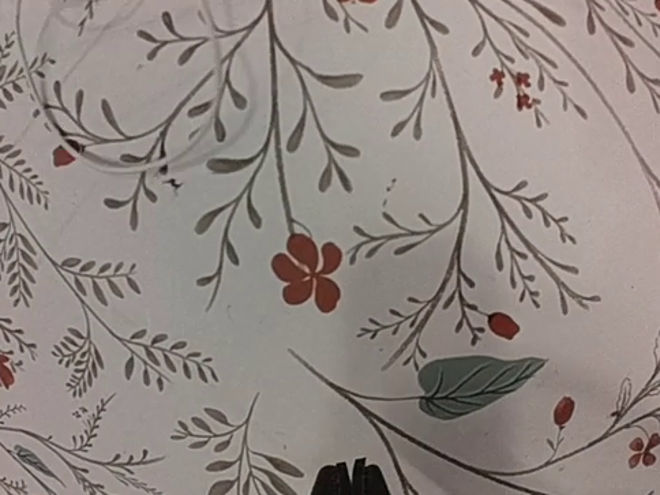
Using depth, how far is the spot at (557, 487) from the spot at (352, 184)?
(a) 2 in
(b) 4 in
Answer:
(b) 4 in
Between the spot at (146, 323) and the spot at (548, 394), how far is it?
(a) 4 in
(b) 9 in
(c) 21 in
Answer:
(a) 4 in
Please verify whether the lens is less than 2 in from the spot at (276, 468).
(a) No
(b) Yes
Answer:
(a) No
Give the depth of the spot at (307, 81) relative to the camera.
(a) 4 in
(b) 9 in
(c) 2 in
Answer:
(a) 4 in
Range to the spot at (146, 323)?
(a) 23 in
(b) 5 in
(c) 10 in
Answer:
(b) 5 in
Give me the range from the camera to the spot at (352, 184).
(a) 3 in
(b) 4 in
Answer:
(b) 4 in
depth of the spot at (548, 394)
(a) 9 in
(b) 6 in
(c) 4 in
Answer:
(c) 4 in
